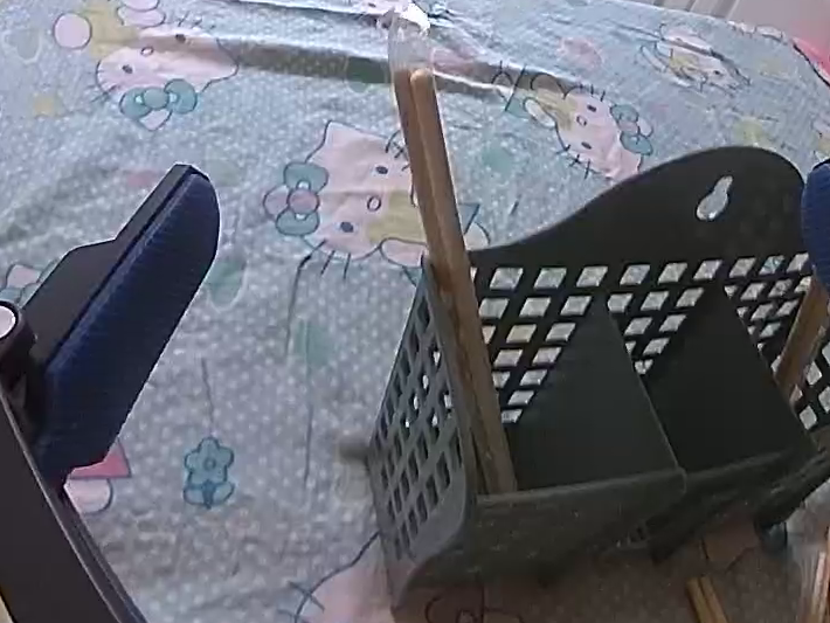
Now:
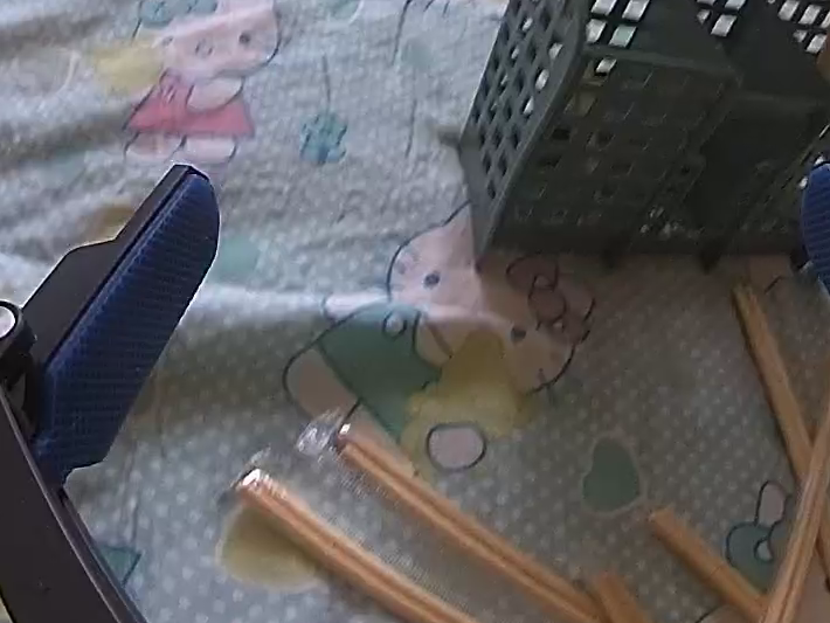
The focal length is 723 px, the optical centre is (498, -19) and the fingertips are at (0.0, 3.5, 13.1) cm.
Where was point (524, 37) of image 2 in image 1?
[423, 397]
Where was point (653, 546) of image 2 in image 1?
out of view
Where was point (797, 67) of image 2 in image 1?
[755, 380]
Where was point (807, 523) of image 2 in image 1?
out of view
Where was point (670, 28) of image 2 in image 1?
[591, 362]
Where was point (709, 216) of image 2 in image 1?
[659, 526]
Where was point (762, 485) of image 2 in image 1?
out of view
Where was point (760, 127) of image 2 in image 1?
[711, 484]
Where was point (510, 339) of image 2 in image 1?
out of view
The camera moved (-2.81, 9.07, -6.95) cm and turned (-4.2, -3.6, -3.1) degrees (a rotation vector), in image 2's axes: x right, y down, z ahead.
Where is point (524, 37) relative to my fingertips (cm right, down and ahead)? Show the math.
Match in image 1: (423, 397)
Lens distortion: too large to triangulate
Depth by eye ≈ 25.8 cm
Right of the camera = (x - centre x) · depth / focal length = (524 - 498) · 25.8 / 723 = 0.9 cm
Down from the camera = (y - centre y) · depth / focal length = (37 - (-19)) · 25.8 / 723 = 2.0 cm
Offset = (right, down, depth) - fingertips = (0.9, 2.0, 25.8) - (0.0, 3.5, 13.1) = (0.9, -1.5, 12.7) cm
Between the fingers? no
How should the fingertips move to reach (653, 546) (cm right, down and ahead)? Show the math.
Match in image 1: out of view, so can't triangulate
Depth by eye ≈ 17.8 cm
Right of the camera ≈ 5.1 cm
Down from the camera ≈ 18.5 cm
Offset = (right, down, depth) - fingertips = (5.1, 18.5, 17.8) - (0.0, 3.5, 13.1) = (5.1, 15.0, 4.7) cm
Between the fingers? no
